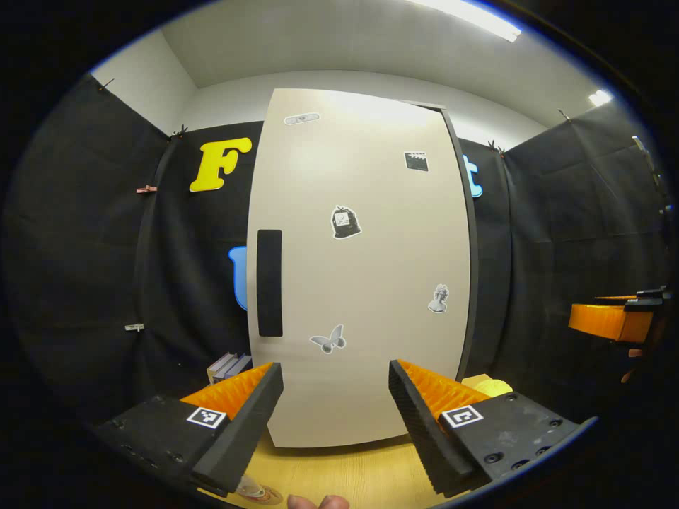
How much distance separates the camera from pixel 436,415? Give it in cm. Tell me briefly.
The camera is 7.1 centimeters from pixel 436,415.
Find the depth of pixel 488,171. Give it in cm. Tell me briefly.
It's 90.9 centimeters away.
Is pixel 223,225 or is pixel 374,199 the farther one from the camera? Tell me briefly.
Pixel 223,225 is more distant.
